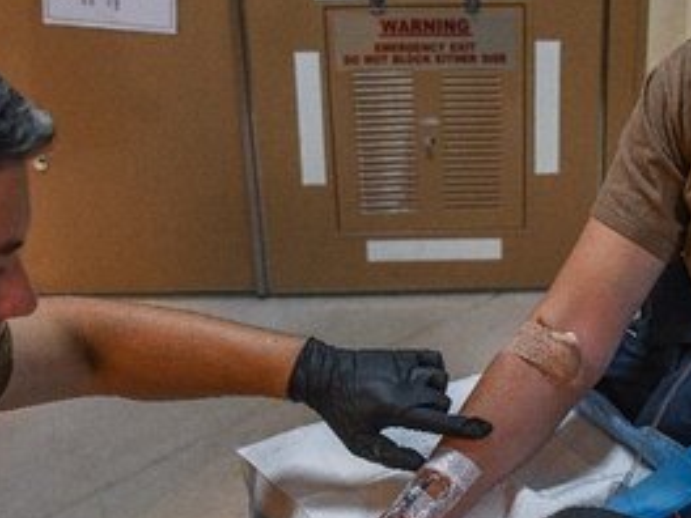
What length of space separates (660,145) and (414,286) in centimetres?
184

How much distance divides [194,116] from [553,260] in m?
0.97

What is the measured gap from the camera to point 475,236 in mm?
3200

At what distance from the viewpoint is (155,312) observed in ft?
4.94

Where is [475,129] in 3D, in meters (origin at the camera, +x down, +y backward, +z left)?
(-0.32, -3.07, -0.32)

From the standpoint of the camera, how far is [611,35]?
9.63ft

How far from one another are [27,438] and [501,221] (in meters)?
1.22

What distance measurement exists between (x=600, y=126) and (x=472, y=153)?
32 centimetres

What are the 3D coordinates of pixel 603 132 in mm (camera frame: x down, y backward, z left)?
(-313, -3047, -635)

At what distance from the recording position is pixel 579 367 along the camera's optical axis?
1.44m

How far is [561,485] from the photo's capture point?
1.36 metres

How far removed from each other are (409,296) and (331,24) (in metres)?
0.74

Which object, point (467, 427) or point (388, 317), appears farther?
point (388, 317)

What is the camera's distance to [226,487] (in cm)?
254

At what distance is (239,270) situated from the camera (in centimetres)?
332

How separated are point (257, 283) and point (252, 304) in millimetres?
56

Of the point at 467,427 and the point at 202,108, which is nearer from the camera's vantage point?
the point at 467,427

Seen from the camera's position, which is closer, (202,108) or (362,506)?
(362,506)

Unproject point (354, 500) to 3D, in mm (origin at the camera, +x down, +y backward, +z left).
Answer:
(255, -1346, -12)

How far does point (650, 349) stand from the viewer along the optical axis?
4.90 ft

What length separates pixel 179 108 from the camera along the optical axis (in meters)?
3.13
